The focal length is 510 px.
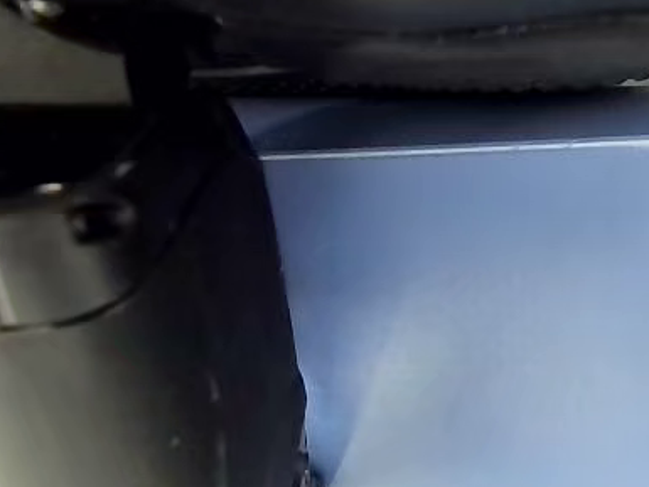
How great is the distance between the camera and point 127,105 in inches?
2.10

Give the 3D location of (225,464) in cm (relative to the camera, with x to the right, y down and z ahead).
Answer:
(-1.2, 2.8, 6.3)

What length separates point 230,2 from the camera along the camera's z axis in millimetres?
52

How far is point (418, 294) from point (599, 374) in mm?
34

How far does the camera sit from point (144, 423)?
5.4cm

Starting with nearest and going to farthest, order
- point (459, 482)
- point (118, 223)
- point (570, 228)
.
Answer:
point (118, 223)
point (570, 228)
point (459, 482)

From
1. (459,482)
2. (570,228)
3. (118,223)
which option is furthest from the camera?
(459,482)

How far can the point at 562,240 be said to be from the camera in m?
0.07

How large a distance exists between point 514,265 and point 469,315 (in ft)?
0.04

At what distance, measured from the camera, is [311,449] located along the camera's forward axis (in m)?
0.10

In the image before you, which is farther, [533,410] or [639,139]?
[533,410]

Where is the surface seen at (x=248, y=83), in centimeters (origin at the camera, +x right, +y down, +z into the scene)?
(-1.0, -2.2, 7.1)

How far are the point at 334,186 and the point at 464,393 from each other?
4.4cm

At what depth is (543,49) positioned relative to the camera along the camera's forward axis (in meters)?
0.06

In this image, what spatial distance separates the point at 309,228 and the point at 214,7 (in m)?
0.03

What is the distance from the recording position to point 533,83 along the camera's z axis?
68 mm

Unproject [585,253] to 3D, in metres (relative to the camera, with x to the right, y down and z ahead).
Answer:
(0.038, 0.002, 0.072)

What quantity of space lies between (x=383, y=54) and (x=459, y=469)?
3.08 inches

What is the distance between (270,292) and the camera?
0.242 ft

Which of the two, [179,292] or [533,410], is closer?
[179,292]

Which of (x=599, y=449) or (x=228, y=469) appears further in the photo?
(x=599, y=449)

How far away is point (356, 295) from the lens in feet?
0.26
